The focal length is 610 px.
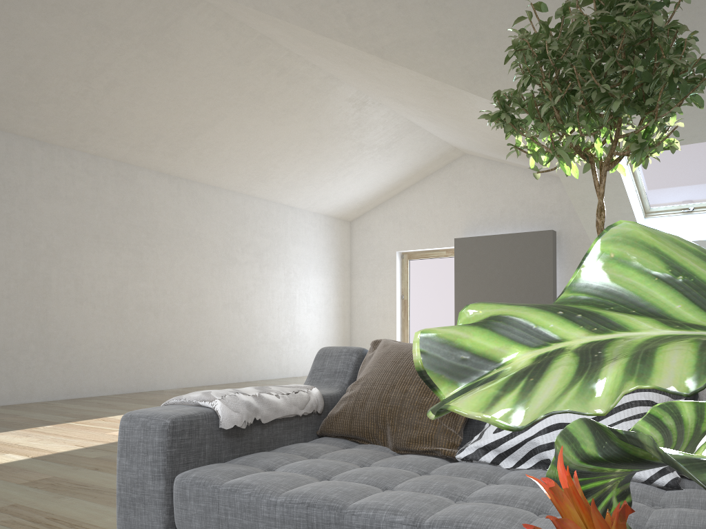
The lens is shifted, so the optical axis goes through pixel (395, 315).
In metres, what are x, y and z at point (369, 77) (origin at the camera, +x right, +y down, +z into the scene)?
(-0.28, -2.51, 6.46)

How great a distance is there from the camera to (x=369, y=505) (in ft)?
3.92

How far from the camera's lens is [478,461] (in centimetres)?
156

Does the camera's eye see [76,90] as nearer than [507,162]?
Yes

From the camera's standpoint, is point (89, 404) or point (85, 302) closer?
point (89, 404)

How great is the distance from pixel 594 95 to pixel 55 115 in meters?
6.00

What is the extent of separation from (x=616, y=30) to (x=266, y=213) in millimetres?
8050

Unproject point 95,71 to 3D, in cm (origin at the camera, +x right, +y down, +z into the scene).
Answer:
(-285, -232, 582)

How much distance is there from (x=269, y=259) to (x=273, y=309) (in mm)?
782

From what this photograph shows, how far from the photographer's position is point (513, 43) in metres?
2.06

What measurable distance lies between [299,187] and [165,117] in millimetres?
2837

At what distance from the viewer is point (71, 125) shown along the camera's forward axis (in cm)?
643

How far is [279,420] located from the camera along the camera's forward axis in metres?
1.83

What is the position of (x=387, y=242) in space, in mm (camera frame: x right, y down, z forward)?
(-147, -1293, 10915)

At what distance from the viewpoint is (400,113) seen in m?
8.25

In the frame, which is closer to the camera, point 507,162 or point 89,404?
point 89,404

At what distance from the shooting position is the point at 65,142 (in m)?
6.65

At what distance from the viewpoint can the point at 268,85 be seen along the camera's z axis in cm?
684

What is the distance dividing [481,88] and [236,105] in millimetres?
2994

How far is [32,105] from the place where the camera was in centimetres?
597

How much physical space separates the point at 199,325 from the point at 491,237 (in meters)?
4.55

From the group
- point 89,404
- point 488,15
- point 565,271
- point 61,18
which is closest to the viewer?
point 488,15

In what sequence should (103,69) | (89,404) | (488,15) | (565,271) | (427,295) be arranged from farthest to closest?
(427,295)
(565,271)
(89,404)
(103,69)
(488,15)
